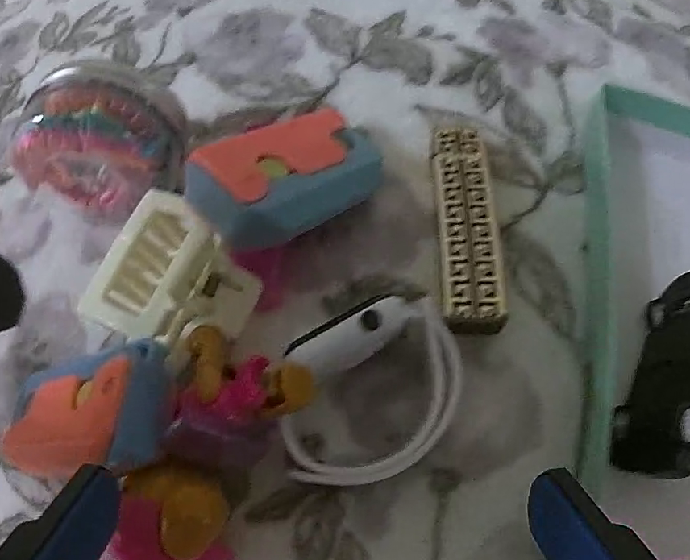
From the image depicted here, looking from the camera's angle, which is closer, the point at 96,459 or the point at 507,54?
the point at 96,459

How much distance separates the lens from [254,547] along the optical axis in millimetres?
140

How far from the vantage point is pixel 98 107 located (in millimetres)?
152

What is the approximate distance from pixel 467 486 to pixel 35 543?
0.124 m

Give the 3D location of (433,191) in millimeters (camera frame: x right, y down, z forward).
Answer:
(33, -34, 183)

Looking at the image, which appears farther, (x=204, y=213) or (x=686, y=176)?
(x=686, y=176)

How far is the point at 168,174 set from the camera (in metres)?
0.177

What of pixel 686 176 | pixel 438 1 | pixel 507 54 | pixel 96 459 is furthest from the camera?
pixel 438 1

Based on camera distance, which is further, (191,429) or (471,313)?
(471,313)

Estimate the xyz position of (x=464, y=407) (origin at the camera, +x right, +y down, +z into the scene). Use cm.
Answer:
(4.0, 4.1, 15.5)

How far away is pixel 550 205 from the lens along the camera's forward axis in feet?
0.610

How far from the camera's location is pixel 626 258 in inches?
6.72

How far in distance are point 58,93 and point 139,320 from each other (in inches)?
3.63

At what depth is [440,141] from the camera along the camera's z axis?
0.604ft

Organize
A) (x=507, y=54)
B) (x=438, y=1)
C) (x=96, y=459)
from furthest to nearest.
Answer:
(x=438, y=1), (x=507, y=54), (x=96, y=459)

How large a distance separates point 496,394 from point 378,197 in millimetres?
86

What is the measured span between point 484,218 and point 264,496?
0.120 metres

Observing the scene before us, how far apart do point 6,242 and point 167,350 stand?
0.133 m

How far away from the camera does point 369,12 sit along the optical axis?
0.801 feet

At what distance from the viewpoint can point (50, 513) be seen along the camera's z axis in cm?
7.7

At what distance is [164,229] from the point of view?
16.3 cm

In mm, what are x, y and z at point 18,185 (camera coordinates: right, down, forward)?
(-169, -53, 216)

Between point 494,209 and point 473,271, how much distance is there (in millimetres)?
38
